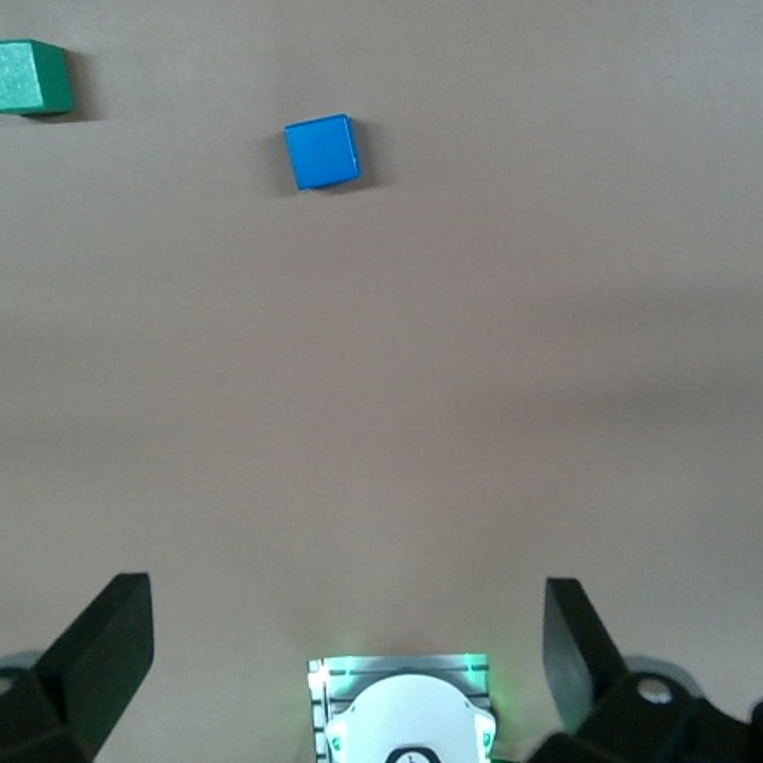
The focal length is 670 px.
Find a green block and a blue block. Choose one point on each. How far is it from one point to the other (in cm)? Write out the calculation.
Green block: pixel (21, 76), depth ≈ 49.7 cm
Blue block: pixel (320, 142), depth ≈ 52.0 cm
Offset in the image plane ≈ 22.6 cm
Depth offset = 52.0 - 49.7 = 2.3 cm
Distance = √(offset in the image plane² + depth offset²) = √(22.6² + 2.3²) = 22.7 cm
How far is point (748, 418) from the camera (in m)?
0.644
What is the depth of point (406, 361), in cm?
62.3
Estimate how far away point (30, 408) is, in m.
0.631
